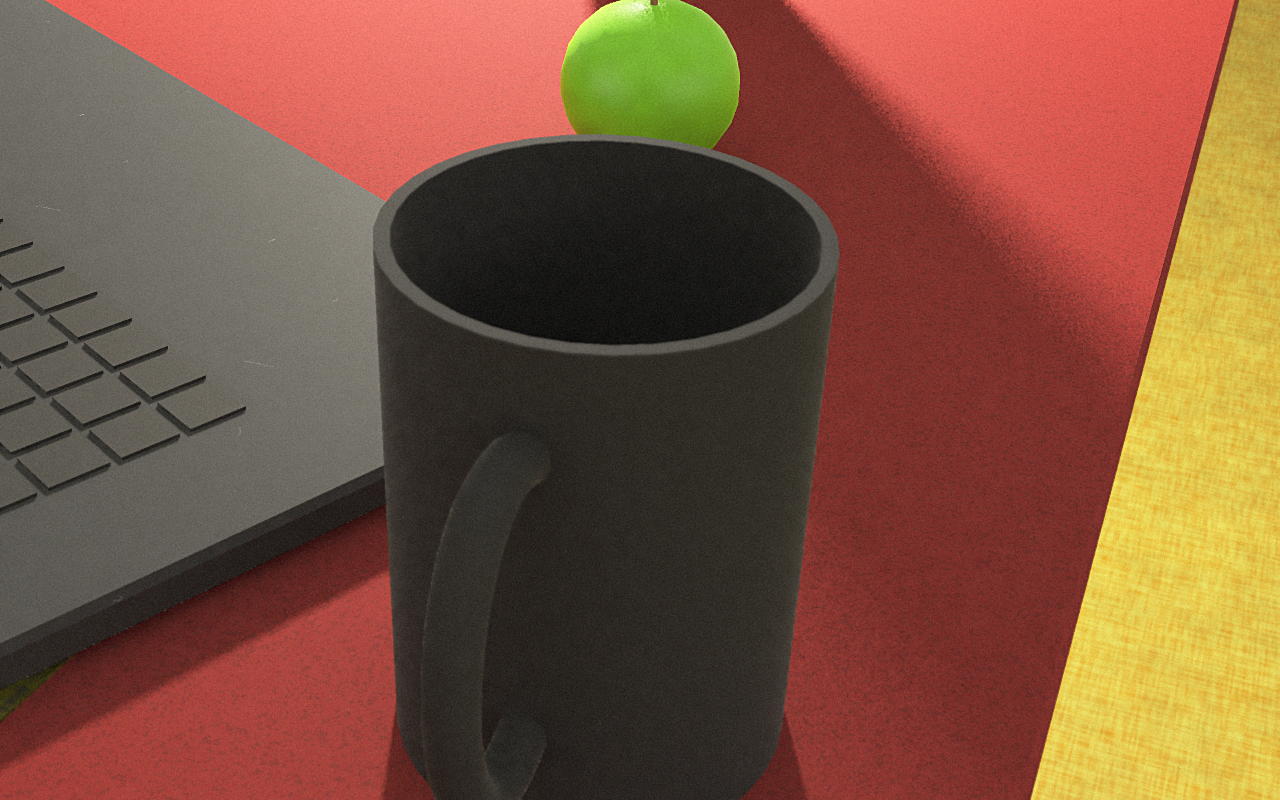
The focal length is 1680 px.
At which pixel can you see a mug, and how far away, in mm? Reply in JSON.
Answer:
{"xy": [606, 458], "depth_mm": 279}

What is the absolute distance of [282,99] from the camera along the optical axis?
2.042 ft

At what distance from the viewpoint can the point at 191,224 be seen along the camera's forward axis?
1.677 ft

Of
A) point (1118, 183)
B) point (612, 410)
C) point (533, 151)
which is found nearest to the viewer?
point (612, 410)

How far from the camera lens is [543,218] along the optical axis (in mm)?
342

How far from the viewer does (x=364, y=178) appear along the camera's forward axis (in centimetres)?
57.1

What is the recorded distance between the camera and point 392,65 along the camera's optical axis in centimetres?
65.4

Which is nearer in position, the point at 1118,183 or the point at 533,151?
the point at 533,151

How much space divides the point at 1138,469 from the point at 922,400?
111.1 cm

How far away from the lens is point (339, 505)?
404 mm

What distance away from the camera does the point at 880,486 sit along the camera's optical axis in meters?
0.435

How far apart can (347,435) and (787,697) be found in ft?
0.430

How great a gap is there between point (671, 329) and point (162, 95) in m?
0.306

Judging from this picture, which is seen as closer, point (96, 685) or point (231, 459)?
point (96, 685)

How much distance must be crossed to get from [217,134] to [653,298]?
26.5cm

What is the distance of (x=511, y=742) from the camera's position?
310mm

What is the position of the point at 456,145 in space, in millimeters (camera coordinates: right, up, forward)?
(-65, 90, 596)

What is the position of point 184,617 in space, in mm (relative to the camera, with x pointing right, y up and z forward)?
(-103, -49, 382)
